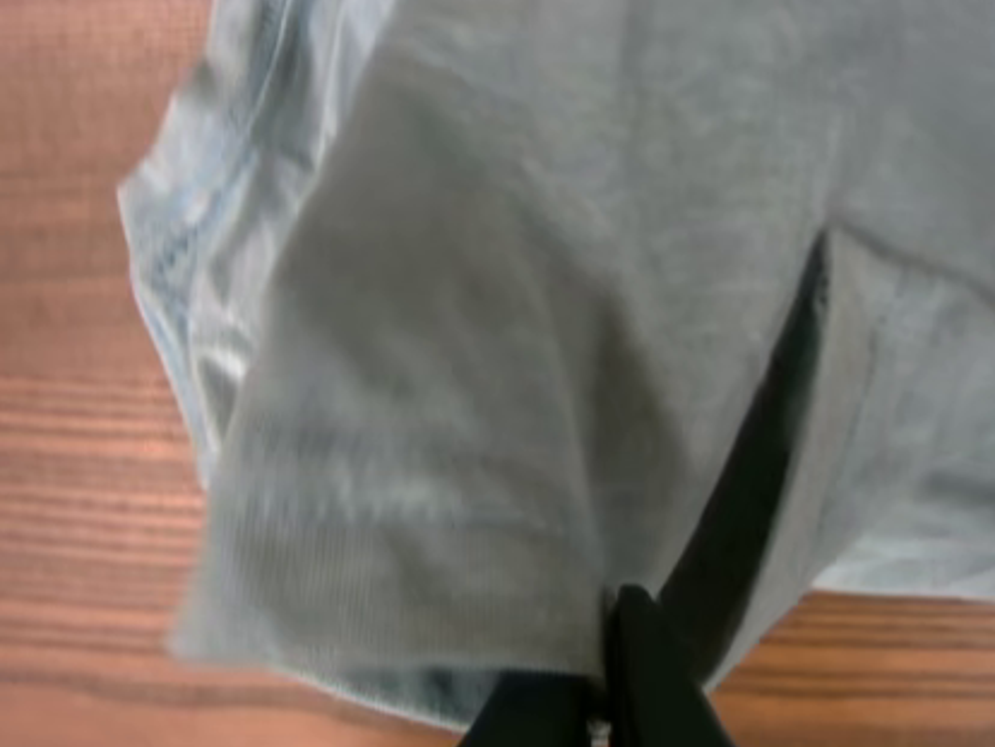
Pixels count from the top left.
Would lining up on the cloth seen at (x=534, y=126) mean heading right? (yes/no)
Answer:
No.
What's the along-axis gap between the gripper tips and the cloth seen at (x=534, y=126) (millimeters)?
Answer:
122
